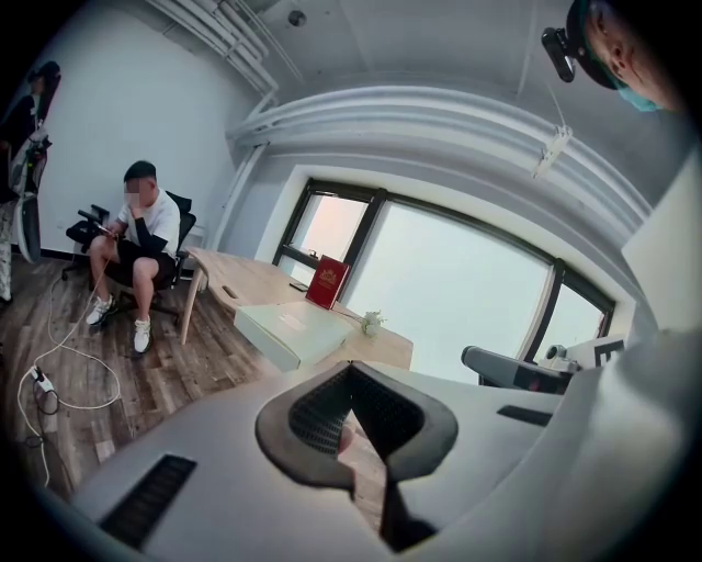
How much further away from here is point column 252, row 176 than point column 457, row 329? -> 0.61m
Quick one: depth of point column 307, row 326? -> 0.46m
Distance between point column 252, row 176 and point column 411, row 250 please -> 2.18m
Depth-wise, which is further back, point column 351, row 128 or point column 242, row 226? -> point column 242, row 226
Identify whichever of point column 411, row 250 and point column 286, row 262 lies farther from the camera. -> point column 286, row 262
